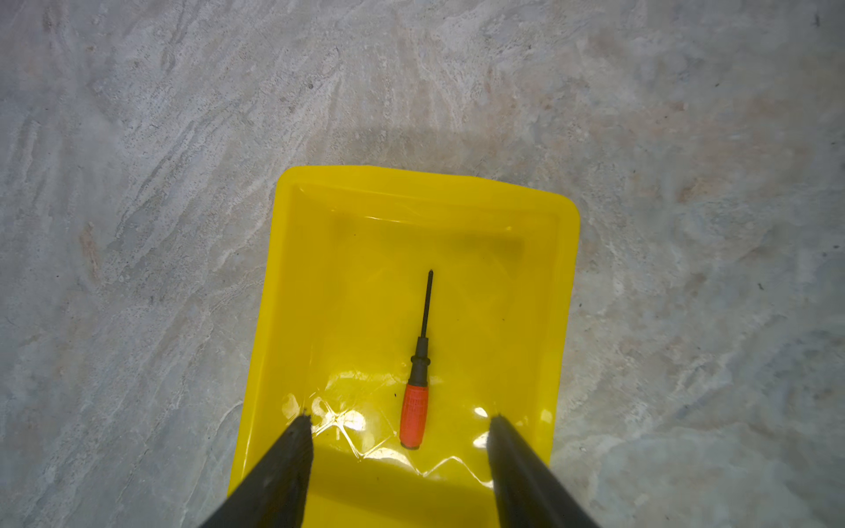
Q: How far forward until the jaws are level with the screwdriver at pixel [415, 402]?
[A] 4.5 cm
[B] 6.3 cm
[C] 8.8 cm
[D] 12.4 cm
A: C
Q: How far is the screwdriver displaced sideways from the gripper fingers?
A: Right by 1.0 cm
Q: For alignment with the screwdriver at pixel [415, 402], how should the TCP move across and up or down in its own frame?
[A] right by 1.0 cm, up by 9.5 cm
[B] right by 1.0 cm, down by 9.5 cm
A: B
